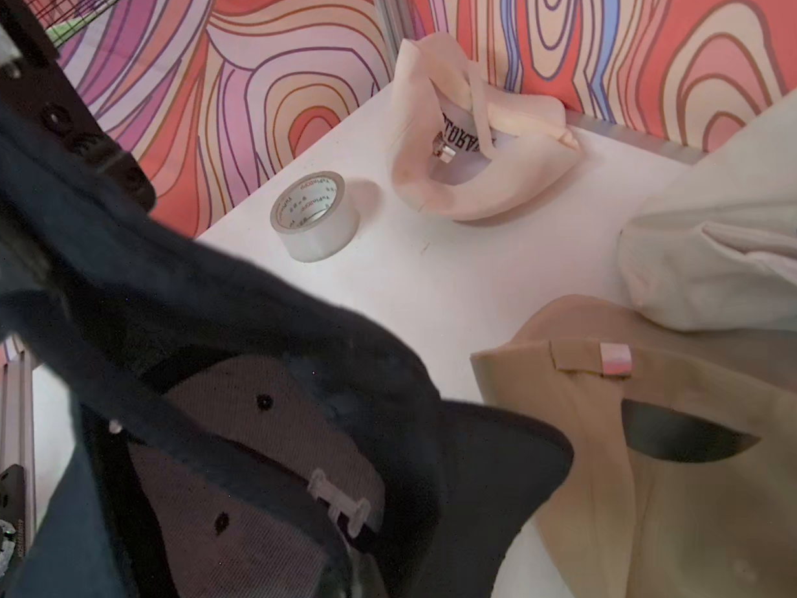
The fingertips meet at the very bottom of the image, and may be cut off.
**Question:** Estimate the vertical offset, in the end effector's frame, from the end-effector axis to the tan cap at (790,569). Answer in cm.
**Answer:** 9.0 cm down

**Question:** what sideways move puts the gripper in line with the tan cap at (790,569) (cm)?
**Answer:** 19.7 cm to the right

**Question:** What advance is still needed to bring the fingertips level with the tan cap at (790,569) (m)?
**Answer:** approx. 0.071 m

